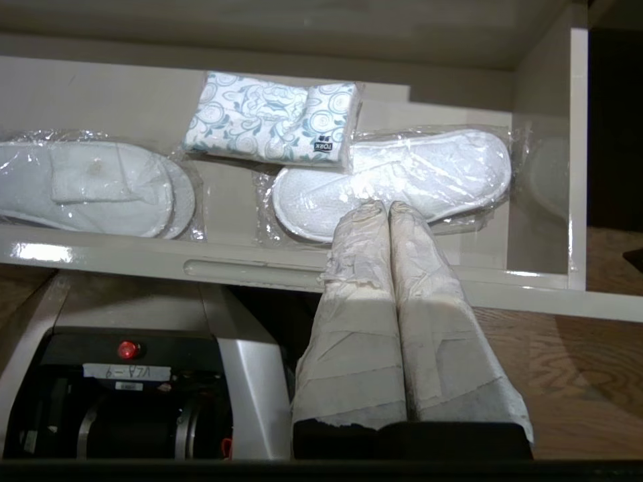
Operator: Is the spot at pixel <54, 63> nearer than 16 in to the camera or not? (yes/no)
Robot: No
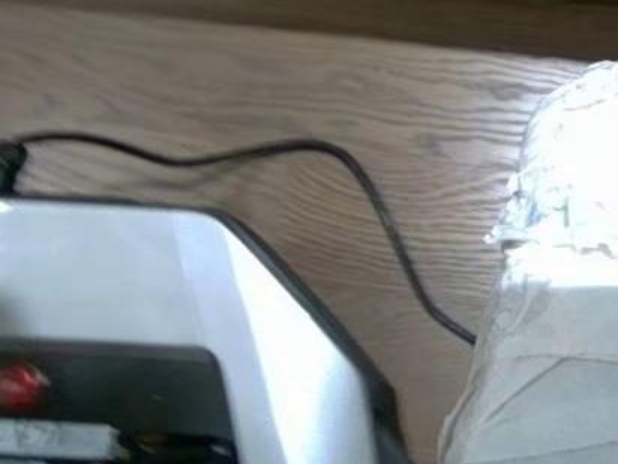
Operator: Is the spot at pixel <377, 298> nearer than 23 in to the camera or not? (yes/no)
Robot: No
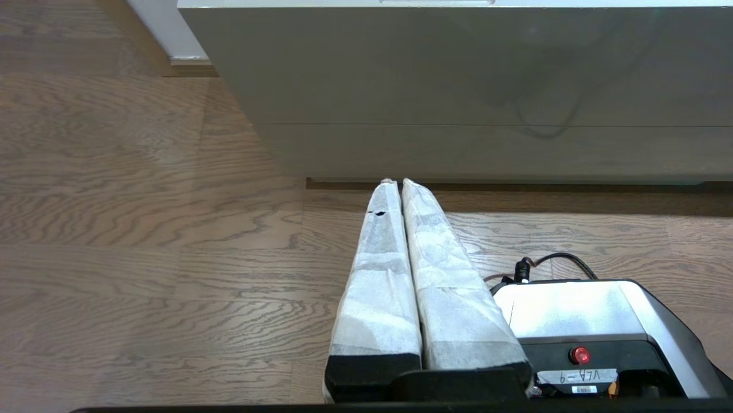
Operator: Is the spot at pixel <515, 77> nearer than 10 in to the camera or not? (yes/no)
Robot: No
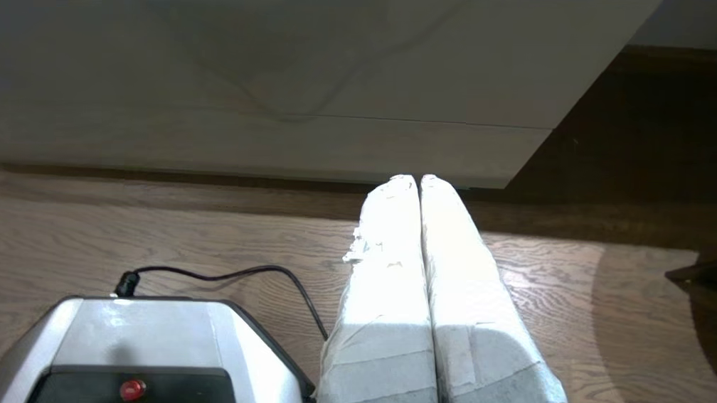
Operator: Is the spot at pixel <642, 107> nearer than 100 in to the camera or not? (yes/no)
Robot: Yes
